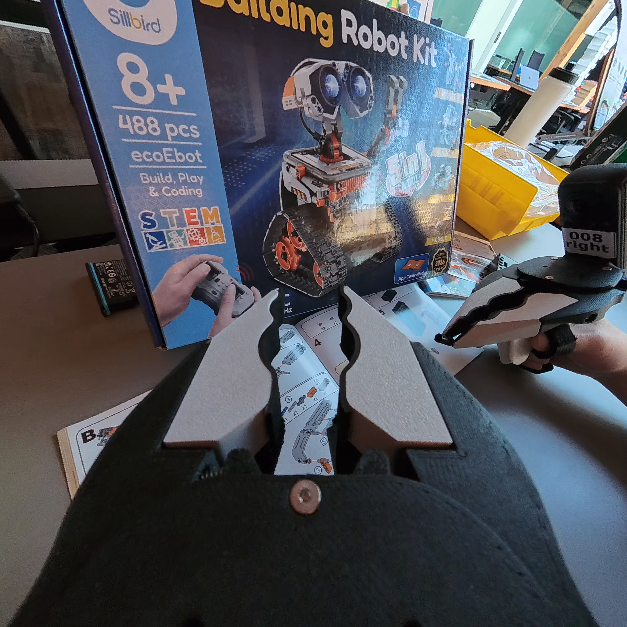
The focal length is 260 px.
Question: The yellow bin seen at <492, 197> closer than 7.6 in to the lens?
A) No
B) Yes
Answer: A

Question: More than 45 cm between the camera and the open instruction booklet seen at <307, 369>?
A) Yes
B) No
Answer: B

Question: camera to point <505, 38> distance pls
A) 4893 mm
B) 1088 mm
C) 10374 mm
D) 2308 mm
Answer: A

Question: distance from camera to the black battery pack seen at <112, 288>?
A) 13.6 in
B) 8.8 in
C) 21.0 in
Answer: B

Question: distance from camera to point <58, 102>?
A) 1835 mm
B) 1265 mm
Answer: A

